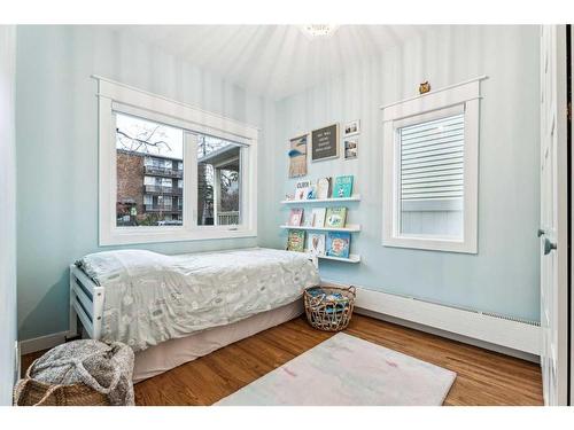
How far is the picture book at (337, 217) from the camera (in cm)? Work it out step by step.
Edge pixels: (325, 217), (346, 217)
Physical size ≈ 22.8 cm
Apparent size = 346 - 325 = 21 px
Focal length ≈ 270 px
Distance = focal length * physical size / apparent size = 270 * 22.8 / 21 = 293.1 cm
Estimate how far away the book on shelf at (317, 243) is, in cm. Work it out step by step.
Edge pixels: (317, 233), (317, 256)
Physical size ≈ 25.9 cm
Apparent size = 256 - 233 = 23 px
Distance = focal length * physical size / apparent size = 270 * 25.9 / 23 = 304.0 cm
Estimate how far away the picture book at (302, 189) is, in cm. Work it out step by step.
Edge pixels: (303, 180), (303, 199)
Physical size ≈ 22.6 cm
Apparent size = 199 - 180 = 19 px
Distance = focal length * physical size / apparent size = 270 * 22.6 / 19 = 321.2 cm
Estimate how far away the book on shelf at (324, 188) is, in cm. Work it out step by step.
Edge pixels: (323, 177), (323, 199)
Physical size ≈ 23.9 cm
Apparent size = 199 - 177 = 22 px
Distance = focal length * physical size / apparent size = 270 * 23.9 / 22 = 293.3 cm
